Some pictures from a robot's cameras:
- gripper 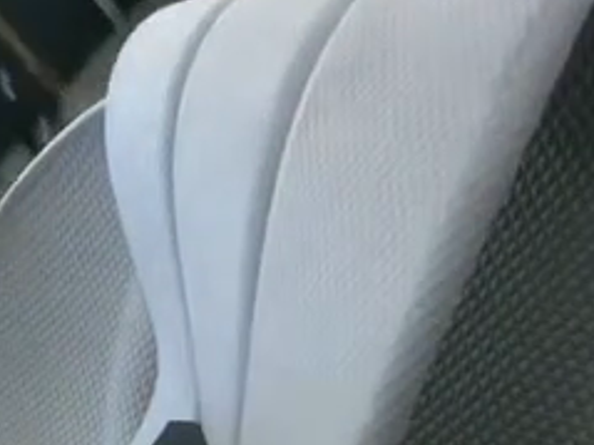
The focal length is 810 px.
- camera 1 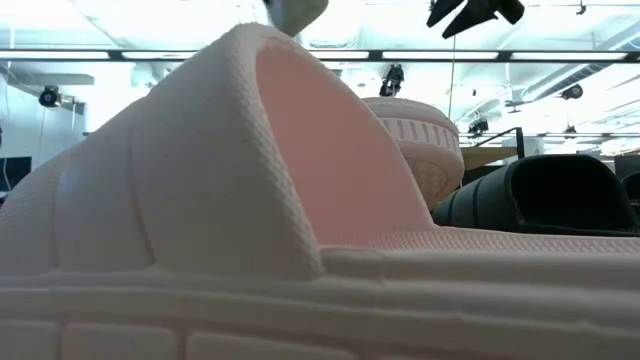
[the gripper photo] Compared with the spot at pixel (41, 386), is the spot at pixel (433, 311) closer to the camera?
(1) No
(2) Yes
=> (2) Yes
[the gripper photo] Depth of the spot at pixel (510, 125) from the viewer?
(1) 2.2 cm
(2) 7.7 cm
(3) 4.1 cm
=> (2) 7.7 cm
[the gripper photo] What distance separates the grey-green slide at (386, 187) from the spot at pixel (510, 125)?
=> 1.2 cm
